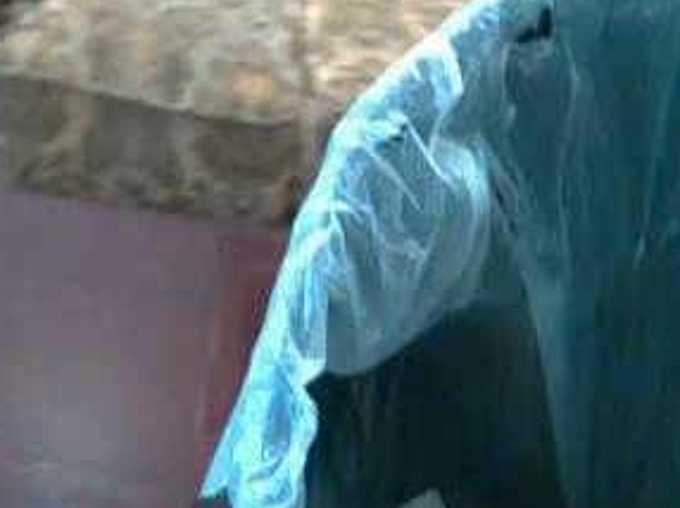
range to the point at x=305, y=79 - 123 centimetres
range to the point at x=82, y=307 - 70 centimetres
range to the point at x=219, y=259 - 79 centimetres
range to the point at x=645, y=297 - 28 centimetres
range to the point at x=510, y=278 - 26 centimetres
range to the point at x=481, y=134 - 23 centimetres
